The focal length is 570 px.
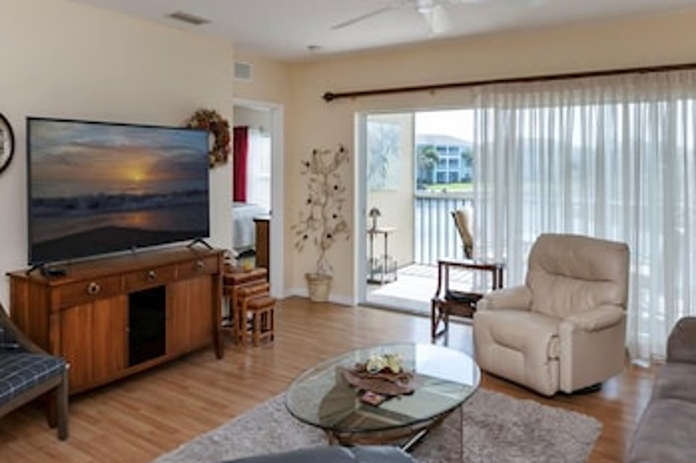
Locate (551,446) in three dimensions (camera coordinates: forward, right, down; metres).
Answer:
(3.22, 1.04, 1.10)

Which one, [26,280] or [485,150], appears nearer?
[26,280]

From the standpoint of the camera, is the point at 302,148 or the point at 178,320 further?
the point at 302,148

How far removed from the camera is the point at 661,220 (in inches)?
179

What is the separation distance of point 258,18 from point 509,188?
2.57 metres

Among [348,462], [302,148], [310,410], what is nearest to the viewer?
[348,462]

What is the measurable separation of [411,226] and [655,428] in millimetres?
5508

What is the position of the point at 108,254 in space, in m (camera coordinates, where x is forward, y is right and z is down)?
(3.79, -1.67, 0.15)

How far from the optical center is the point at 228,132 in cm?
484

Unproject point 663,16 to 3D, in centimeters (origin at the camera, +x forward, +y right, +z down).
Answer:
(442, 233, -163)

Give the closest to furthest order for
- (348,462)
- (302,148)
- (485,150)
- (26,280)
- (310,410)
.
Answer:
1. (348,462)
2. (310,410)
3. (26,280)
4. (485,150)
5. (302,148)

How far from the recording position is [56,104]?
356cm

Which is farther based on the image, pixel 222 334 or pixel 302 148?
pixel 302 148

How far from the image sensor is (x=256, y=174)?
28.1ft

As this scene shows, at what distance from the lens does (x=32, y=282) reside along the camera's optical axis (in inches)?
128

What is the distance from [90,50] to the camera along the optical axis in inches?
148

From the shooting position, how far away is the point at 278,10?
390cm

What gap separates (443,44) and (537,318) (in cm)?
268

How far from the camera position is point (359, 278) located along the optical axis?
6.16 m

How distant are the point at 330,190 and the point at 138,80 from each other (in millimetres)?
2580

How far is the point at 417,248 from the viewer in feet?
25.8

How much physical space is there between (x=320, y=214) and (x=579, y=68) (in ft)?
9.53

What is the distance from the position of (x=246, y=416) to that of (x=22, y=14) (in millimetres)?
2861
